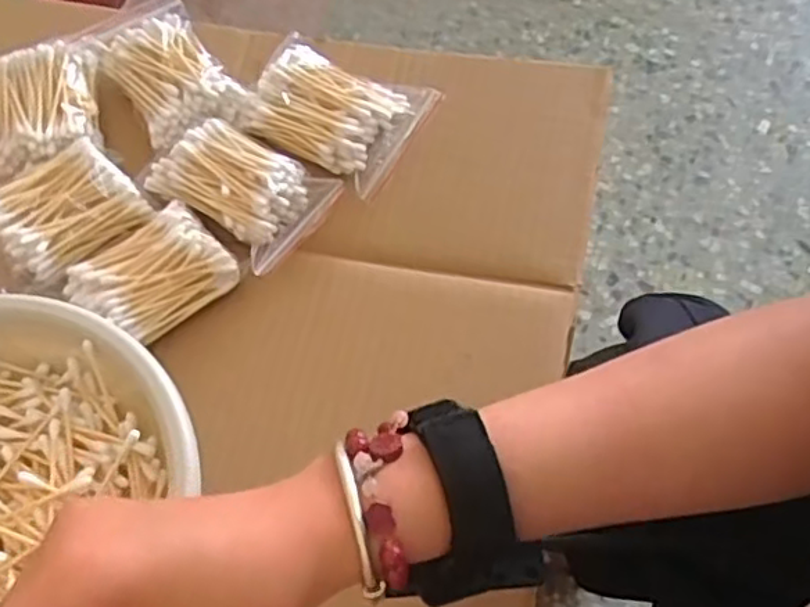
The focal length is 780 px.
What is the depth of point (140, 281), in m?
0.407
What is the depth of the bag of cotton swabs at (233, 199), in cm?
44.0
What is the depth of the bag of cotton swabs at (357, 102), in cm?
46.0
